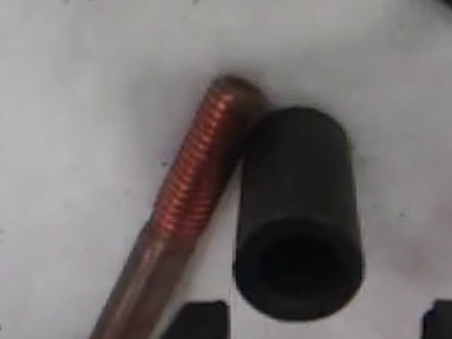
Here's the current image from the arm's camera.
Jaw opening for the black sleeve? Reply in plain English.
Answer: In reality, the black sleeve is 0.7 in wide.
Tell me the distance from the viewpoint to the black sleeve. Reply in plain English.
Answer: The distance from the camera to the black sleeve is 4.5 in.
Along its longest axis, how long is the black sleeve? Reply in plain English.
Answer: The estimated length of the black sleeve is 1.3 in.
